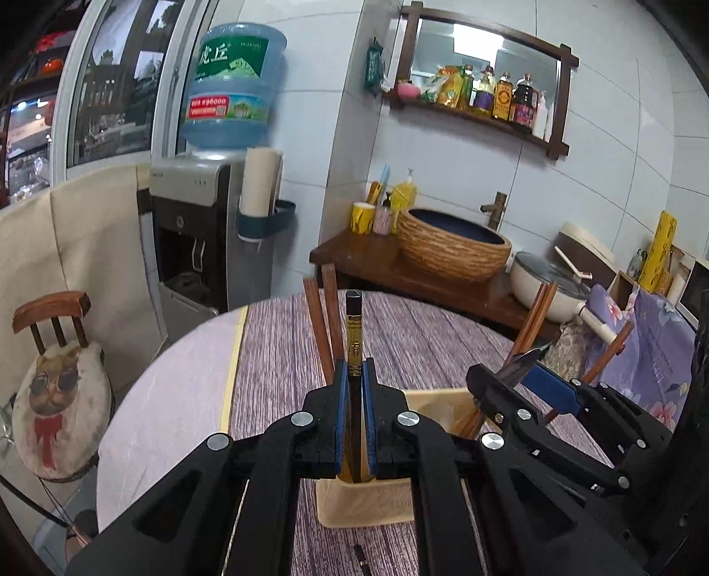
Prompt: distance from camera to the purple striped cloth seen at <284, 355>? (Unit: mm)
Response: Roughly 394 millimetres from the viewpoint.

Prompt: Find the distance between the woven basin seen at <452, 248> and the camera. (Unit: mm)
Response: That's 669 millimetres.

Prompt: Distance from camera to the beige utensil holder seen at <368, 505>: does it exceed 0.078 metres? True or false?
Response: true

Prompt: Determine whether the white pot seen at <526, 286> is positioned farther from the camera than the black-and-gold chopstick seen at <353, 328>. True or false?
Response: true

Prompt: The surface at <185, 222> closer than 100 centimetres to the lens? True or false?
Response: true

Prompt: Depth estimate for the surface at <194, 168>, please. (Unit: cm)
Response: Looks like 51.7 centimetres.

